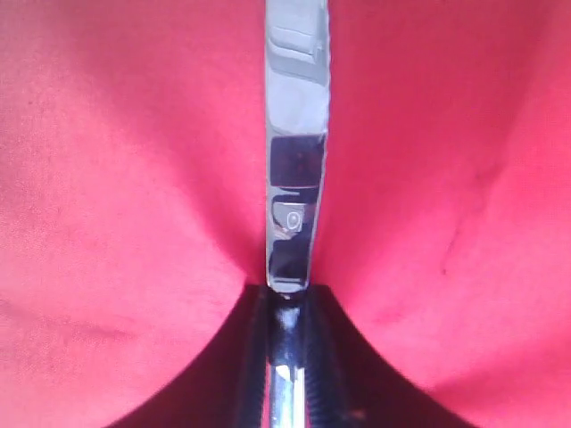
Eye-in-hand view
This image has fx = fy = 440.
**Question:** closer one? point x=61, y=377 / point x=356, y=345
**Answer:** Point x=356, y=345.

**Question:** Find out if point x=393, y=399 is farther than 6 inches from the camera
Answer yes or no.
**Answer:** No.

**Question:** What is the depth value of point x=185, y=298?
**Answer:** 5 inches.

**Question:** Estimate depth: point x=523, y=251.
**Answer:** 5 inches.

